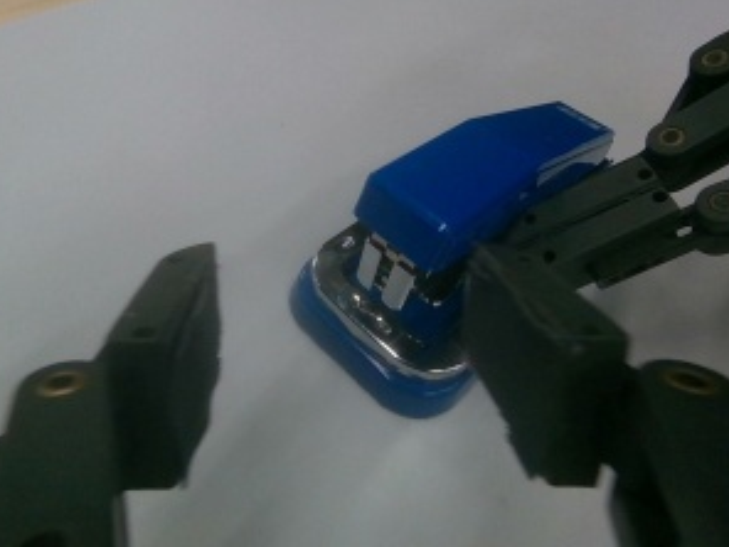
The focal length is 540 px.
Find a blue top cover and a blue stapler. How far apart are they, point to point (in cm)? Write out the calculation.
Blue top cover: pixel (449, 195), depth ≈ 11.8 cm
Blue stapler: pixel (380, 287), depth ≈ 13.6 cm
Difference in the image plane ≈ 2.5 cm
Depth difference = 13.6 − 11.8 = 1.8 cm
Distance = √(difference in the image plane² + depth difference²) = √(2.5² + 1.8²) = 3.1 cm
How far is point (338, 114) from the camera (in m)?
0.23
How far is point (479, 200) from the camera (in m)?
0.12
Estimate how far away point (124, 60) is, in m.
0.24
